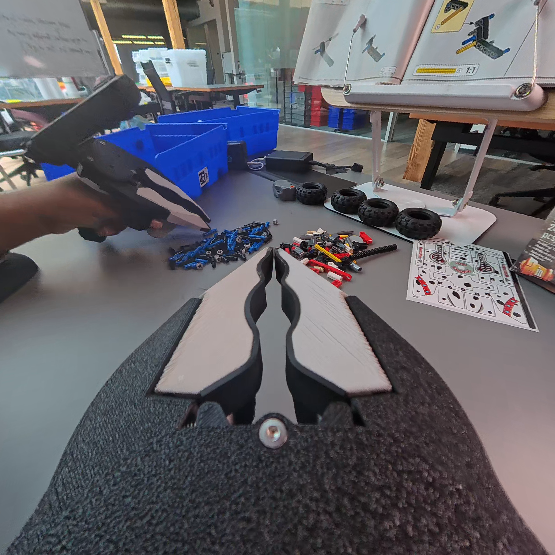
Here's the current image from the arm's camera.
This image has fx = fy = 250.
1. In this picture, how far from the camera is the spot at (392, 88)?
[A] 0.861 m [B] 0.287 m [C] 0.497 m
B
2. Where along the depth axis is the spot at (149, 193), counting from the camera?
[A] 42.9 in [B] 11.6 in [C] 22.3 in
B
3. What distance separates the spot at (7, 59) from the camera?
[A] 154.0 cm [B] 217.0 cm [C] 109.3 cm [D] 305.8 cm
A
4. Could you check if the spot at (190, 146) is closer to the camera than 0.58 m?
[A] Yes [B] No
A
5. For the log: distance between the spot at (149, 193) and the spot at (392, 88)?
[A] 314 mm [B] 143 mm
A
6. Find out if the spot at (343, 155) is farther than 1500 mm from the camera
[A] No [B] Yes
B
